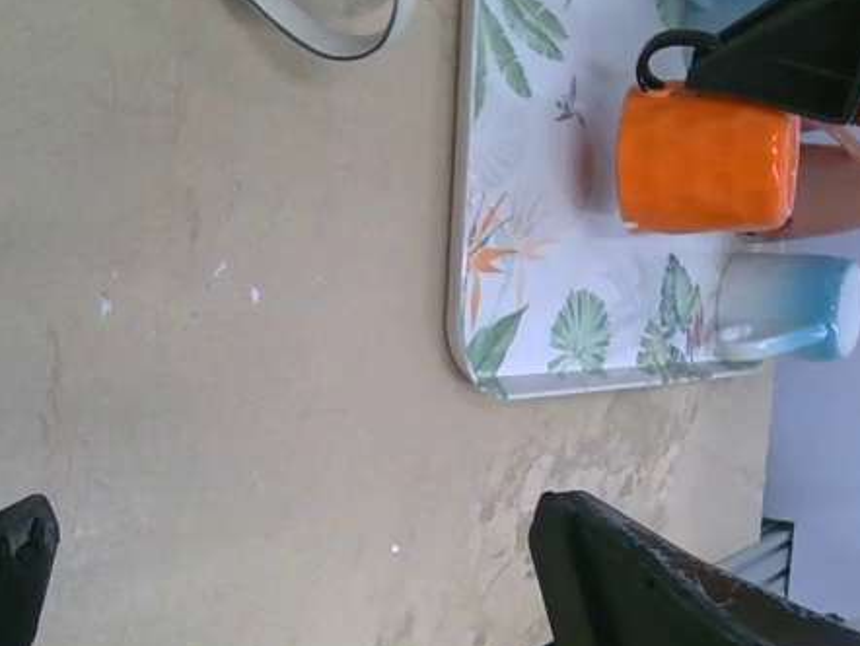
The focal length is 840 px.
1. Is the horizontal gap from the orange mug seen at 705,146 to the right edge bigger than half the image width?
no
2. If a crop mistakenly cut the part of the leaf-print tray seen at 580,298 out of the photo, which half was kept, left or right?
left
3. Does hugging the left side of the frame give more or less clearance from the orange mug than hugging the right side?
more
